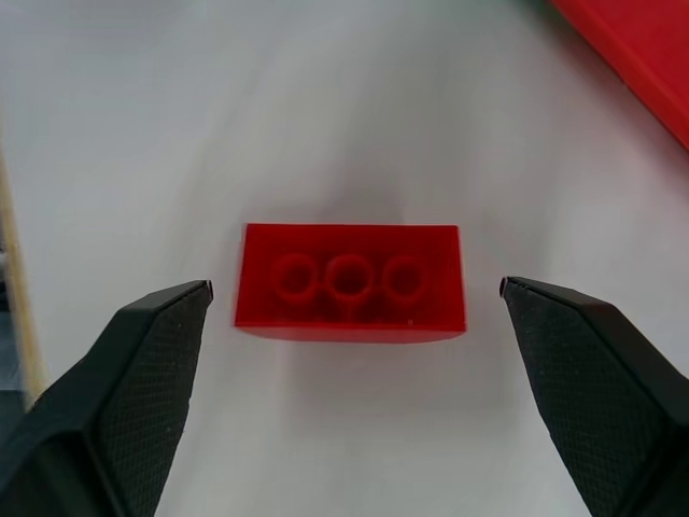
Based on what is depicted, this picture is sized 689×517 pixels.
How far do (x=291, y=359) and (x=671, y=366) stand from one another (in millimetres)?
99

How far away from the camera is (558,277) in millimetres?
143

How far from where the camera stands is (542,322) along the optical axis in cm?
8.5

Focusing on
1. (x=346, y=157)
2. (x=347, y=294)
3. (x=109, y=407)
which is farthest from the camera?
(x=346, y=157)

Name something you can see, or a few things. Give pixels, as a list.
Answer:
- red block [350, 283]

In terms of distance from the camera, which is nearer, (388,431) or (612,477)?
(612,477)

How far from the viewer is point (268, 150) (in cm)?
17.4

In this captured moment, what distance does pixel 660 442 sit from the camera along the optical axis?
0.186 ft

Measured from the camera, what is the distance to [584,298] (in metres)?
0.079

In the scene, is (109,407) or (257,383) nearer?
(109,407)

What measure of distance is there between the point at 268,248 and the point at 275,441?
0.060m

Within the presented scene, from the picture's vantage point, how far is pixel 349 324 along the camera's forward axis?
11.7 centimetres

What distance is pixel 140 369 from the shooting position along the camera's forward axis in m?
0.066

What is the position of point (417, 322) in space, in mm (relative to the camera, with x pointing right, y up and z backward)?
(22, -18, -116)

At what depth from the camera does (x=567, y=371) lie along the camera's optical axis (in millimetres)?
75

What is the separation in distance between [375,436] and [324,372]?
0.082ft

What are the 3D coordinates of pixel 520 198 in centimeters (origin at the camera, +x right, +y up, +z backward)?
(6.8, 2.2, -15.7)
